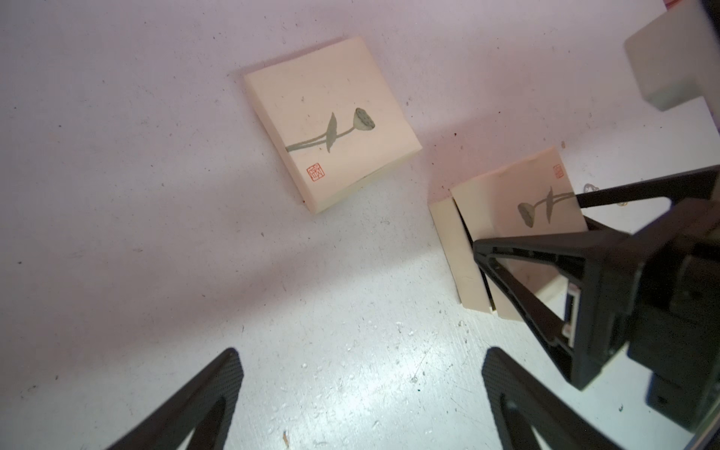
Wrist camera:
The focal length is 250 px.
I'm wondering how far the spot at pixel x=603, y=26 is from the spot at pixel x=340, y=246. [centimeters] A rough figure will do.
44 cm.

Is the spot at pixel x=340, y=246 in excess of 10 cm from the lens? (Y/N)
Y.

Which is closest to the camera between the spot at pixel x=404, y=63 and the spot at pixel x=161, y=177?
The spot at pixel x=161, y=177.

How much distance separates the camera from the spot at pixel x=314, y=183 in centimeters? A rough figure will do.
15 cm.

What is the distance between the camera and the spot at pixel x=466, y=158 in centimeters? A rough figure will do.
23 cm.

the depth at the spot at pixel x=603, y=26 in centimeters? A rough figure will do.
33 cm.

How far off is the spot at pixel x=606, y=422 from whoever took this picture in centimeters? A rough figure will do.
23 cm.

